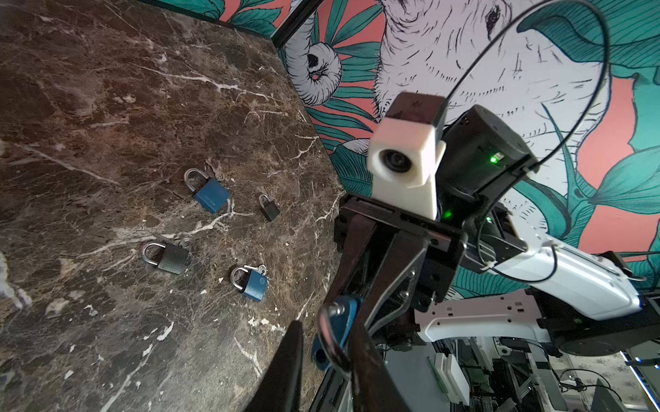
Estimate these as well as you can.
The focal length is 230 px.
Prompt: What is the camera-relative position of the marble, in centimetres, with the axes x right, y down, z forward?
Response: [-27.3, -14.8, 34.8]

